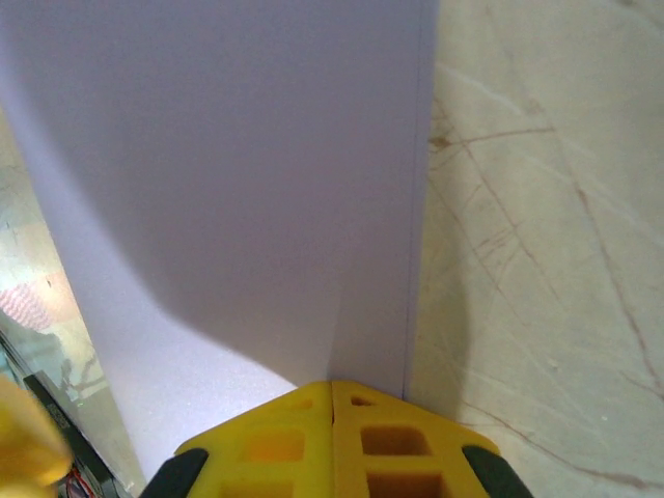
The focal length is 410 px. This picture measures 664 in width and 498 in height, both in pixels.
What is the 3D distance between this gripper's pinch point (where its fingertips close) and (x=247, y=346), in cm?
2.8

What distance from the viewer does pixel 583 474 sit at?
0.06m

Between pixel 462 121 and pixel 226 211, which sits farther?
pixel 226 211

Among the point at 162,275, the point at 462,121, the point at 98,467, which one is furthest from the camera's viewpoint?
the point at 98,467

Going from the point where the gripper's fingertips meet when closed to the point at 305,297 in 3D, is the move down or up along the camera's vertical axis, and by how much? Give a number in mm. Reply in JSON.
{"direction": "up", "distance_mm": 25}

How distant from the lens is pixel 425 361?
0.239ft

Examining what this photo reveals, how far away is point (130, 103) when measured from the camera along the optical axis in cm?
10.2

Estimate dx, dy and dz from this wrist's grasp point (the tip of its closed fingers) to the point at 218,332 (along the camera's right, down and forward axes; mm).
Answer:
(-32, -12, 22)

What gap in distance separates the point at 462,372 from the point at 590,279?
0.088 feet

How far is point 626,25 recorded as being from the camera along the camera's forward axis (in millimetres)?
41

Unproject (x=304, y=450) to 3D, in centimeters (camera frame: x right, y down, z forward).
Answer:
(-0.4, 3.2, 6.4)

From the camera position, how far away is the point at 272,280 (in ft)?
0.30

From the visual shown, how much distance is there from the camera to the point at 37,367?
403 millimetres

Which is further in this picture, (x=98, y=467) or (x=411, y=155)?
(x=98, y=467)

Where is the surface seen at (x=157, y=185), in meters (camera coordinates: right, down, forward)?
(-0.046, -0.018, 0.109)

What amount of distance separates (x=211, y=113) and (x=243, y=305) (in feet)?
0.15

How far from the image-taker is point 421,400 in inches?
3.02

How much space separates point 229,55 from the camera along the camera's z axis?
0.07 m

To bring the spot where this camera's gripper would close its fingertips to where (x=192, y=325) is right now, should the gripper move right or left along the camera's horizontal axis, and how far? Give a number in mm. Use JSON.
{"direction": "left", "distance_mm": 43}

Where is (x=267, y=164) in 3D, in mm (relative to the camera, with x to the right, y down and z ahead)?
(-12, -17, 79)

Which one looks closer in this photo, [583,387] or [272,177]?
[583,387]

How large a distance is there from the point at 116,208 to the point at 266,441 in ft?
0.32

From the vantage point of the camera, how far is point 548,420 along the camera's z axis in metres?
0.06

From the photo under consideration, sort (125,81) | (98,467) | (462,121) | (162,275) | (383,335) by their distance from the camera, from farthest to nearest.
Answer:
(98,467)
(162,275)
(125,81)
(383,335)
(462,121)

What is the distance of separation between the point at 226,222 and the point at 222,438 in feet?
0.15

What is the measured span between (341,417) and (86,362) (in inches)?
9.45

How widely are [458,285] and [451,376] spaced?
0.058ft
